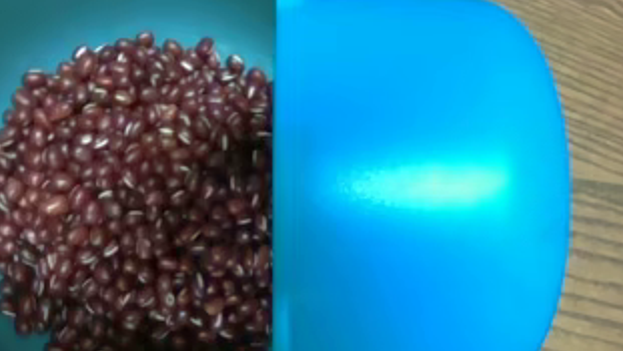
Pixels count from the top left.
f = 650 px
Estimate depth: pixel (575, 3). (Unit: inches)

12.7 in.

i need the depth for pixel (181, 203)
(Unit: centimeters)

Around 21.0 cm.

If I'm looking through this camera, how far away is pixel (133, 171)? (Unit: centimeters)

Pixel (133, 171) sits about 20.9 cm away.

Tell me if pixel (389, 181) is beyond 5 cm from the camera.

Yes.

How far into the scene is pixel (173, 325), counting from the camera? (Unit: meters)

0.214 m, roughly.

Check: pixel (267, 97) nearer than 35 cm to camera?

Yes.

